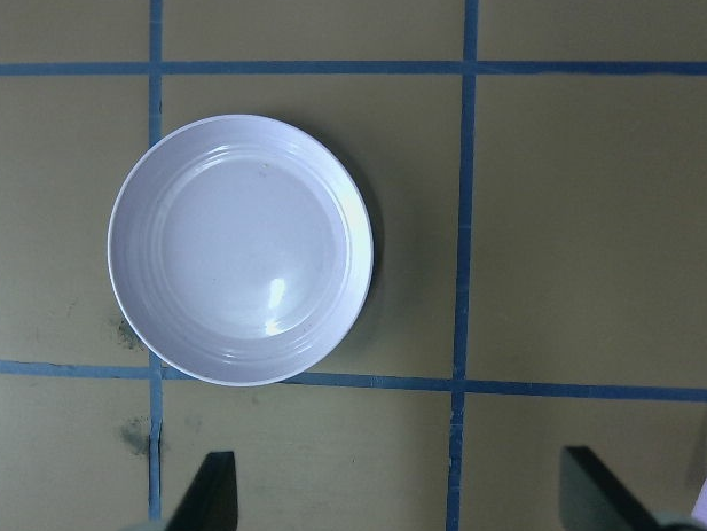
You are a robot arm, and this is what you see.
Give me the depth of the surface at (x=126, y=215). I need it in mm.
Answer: about 403 millimetres
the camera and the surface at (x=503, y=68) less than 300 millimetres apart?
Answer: no
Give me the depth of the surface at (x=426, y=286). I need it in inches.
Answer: about 16.0 inches
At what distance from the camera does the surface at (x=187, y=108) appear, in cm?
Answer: about 41.6 centimetres
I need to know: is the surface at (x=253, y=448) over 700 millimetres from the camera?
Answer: no
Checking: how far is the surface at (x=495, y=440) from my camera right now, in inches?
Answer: about 16.1 inches
